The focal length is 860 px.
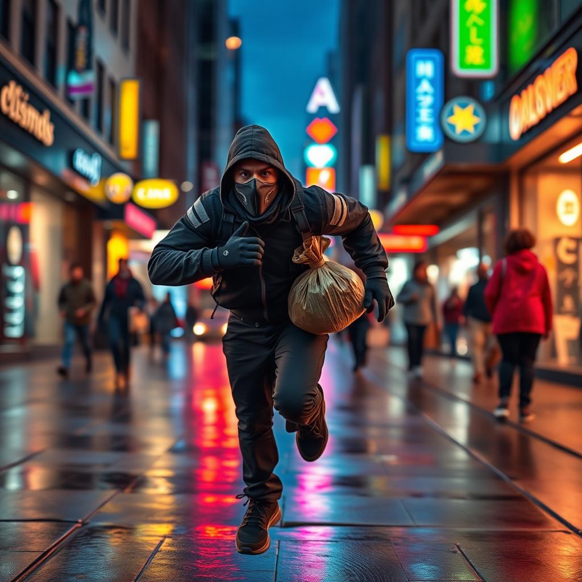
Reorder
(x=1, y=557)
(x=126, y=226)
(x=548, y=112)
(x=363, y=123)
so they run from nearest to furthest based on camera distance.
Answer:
(x=1, y=557), (x=548, y=112), (x=126, y=226), (x=363, y=123)

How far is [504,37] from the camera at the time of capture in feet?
54.3

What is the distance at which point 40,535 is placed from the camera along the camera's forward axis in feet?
13.9

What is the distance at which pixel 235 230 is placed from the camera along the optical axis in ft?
12.9

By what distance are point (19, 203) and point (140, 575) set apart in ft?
50.8

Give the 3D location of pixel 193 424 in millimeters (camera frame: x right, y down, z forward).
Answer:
(-956, 1307, 8453)

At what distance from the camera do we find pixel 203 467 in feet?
20.3

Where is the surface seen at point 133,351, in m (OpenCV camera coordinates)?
(-4.50, 1.73, 24.69)

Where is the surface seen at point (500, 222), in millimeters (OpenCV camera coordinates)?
(4100, -1341, 16875)

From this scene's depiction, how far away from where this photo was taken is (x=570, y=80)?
36.1ft

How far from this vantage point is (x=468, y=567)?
383cm

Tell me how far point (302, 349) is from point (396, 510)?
58.3 inches

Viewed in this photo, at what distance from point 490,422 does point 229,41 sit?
1490 inches

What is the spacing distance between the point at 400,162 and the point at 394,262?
483 cm

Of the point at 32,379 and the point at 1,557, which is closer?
the point at 1,557

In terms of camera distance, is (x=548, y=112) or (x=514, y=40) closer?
(x=548, y=112)

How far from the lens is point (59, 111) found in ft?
60.4

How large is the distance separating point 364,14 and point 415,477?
54.4 meters

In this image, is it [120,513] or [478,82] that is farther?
[478,82]

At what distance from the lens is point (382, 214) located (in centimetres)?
3728

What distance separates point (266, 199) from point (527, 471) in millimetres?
3403

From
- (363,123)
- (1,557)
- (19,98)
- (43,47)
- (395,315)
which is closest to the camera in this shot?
(1,557)

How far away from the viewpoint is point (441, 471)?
6.18m
